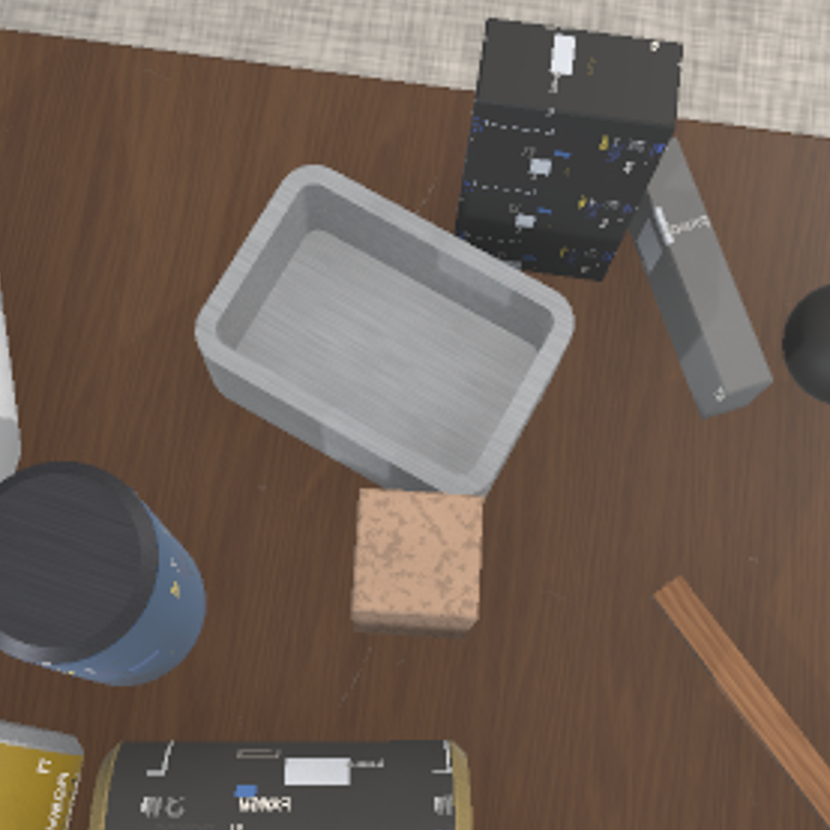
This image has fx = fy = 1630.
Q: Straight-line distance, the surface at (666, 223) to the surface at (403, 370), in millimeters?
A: approximately 104 mm
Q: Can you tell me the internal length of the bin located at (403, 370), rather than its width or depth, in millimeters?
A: approximately 94 mm
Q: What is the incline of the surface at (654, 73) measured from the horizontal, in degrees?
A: approximately 0°
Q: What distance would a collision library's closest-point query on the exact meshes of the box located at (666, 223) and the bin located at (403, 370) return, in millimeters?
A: approximately 41 mm
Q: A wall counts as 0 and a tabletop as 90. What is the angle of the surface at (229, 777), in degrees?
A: approximately 43°
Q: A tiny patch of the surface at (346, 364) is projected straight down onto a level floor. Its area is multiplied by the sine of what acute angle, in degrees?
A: approximately 90°
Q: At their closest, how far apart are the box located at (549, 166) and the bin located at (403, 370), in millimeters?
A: approximately 8 mm
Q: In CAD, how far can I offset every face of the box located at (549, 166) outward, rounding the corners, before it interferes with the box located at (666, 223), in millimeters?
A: approximately 5 mm
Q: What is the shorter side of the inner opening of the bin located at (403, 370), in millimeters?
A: approximately 62 mm
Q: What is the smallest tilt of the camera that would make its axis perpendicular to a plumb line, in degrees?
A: approximately 78°
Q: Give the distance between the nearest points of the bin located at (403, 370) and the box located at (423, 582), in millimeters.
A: approximately 4 mm
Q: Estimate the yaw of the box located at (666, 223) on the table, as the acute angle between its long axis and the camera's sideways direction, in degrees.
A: approximately 72°
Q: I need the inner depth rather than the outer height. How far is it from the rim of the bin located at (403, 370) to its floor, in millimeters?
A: approximately 49 mm
